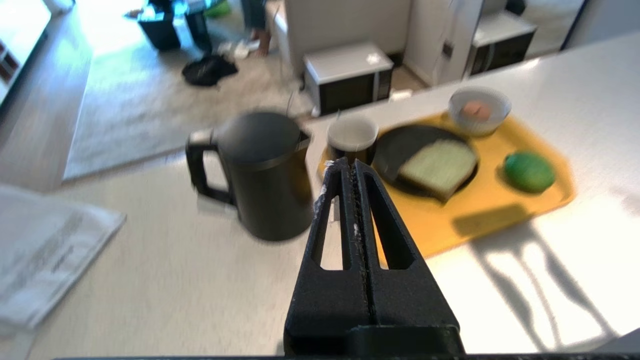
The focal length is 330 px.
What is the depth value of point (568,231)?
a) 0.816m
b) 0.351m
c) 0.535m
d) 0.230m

c

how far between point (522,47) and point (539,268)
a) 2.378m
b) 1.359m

a

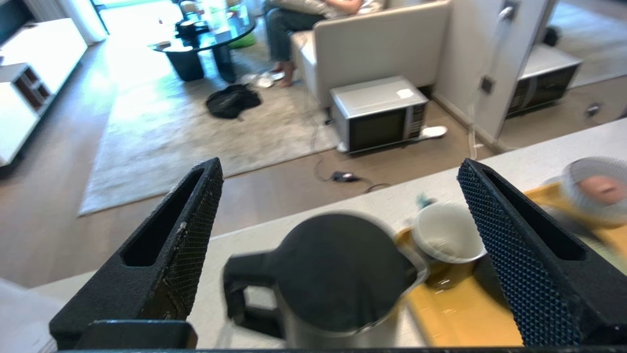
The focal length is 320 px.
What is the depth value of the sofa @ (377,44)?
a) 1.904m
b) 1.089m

a

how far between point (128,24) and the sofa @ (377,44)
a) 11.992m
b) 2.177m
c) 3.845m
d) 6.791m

c

